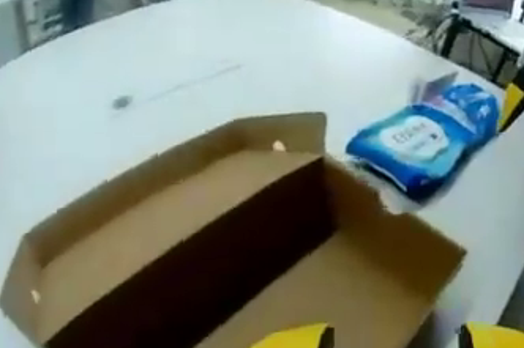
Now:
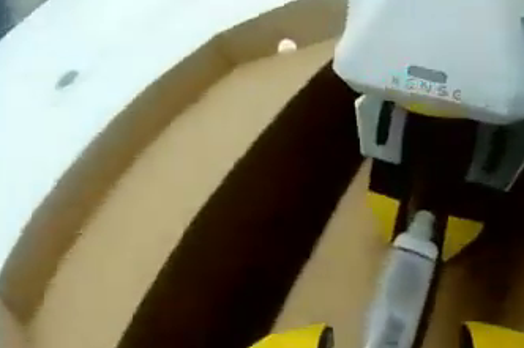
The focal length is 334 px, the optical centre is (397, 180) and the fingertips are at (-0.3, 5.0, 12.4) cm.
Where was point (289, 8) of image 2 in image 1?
[290, 118]
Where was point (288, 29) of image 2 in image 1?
[284, 133]
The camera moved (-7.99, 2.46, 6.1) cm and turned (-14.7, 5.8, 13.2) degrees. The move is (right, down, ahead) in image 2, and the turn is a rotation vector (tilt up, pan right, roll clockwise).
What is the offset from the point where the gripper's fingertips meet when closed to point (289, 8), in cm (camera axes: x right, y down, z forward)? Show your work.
Same point in image 1: (290, 118)
Lens distortion: too large to triangulate
Estimated depth: about 22.7 cm
Right of the camera: about -8.5 cm
Down from the camera: about -13.5 cm
From the fingertips = (right, down, depth) - fingertips = (-8.5, -13.5, 22.7) - (-0.3, 5.0, 12.4) = (-8.2, -18.5, 10.3) cm
Between the fingers? no
